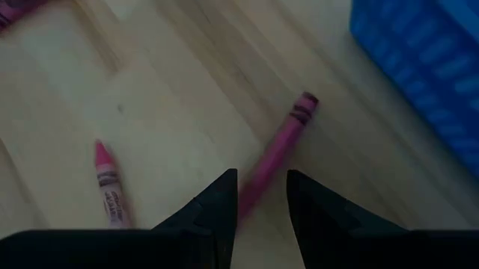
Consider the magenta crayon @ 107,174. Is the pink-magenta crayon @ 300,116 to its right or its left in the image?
right
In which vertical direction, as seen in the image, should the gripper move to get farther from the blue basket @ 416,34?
down
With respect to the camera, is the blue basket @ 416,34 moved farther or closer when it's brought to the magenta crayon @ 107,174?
farther
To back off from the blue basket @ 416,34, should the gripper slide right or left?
left
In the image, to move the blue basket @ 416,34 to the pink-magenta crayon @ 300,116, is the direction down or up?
down
